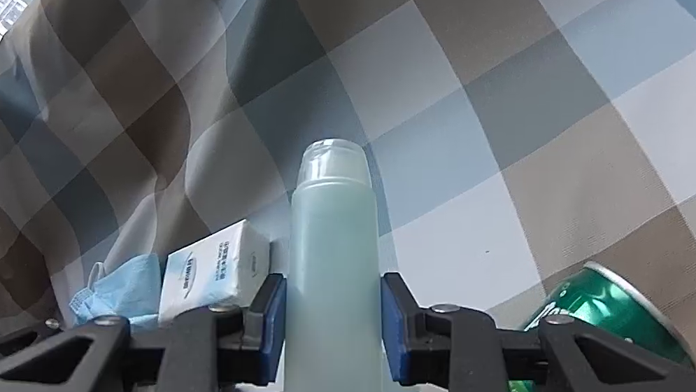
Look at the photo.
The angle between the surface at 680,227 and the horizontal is 0 degrees.
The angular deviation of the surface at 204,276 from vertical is 87 degrees.
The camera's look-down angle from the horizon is 39 degrees.
